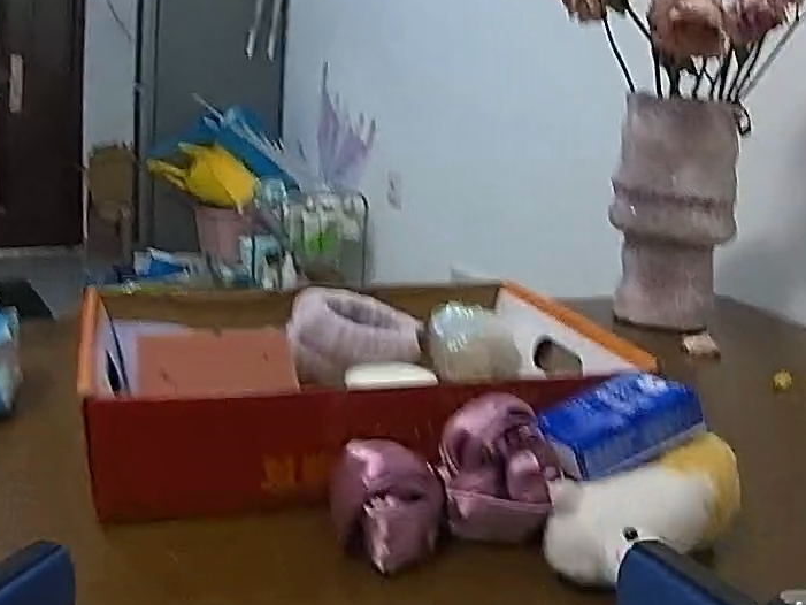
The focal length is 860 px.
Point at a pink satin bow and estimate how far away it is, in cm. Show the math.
Position in the image: (382, 496)
Edge pixels: (377, 567), (394, 442)
Apparent size = sqrt((394 - 377)^2 + (567 - 442)^2) = 126 px
Physical size ≈ 6.1 cm
Distance from the camera = focal length * physical size / apparent size = 860 * 6.1 / 126 = 41.6 cm
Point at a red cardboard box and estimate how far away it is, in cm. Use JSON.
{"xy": [164, 454], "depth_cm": 41.2}
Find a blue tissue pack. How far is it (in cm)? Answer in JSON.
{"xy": [612, 429], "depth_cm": 39.3}
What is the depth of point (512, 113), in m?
1.576
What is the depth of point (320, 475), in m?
0.438
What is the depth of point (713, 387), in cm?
67.3
